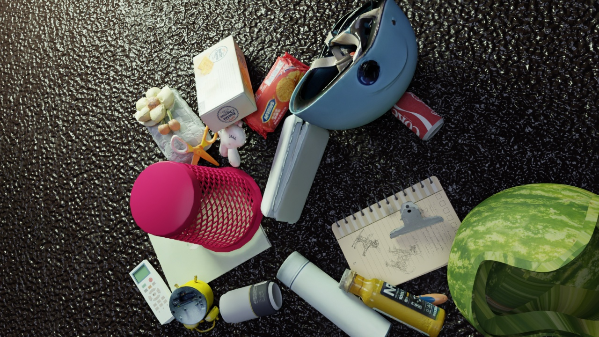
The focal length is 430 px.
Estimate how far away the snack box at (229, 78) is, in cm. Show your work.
Edge pixels: (211, 46), (231, 124)
Actual size ≈ 16.8 cm
Apparent size = √((231 - 211)² + (124 - 46)²) = 81 px
Depth = focal length × actual size / apparent size = 430 × 16.8 / 81 = 89.2 cm
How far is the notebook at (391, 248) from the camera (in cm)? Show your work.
Edge pixels: (348, 263), (455, 212)
Actual size ≈ 22.5 cm
Apparent size = √((455 - 348)² + (263 - 212)²) = 119 px
Depth = focal length × actual size / apparent size = 430 × 22.5 / 119 = 81.3 cm
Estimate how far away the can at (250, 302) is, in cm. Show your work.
Edge pixels: (219, 311), (281, 294)
Actual size ≈ 12.9 cm
Apparent size = √((281 - 219)² + (311 - 294)²) = 64 px
Depth = focal length × actual size / apparent size = 430 × 12.9 / 64 = 86.7 cm
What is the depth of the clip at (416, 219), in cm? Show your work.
Edge pixels: (389, 236), (443, 218)
Actual size ≈ 10.3 cm
Apparent size = √((443 - 389)² + (236 - 218)²) = 57 px
Depth = focal length × actual size / apparent size = 430 × 10.3 / 57 = 77.7 cm
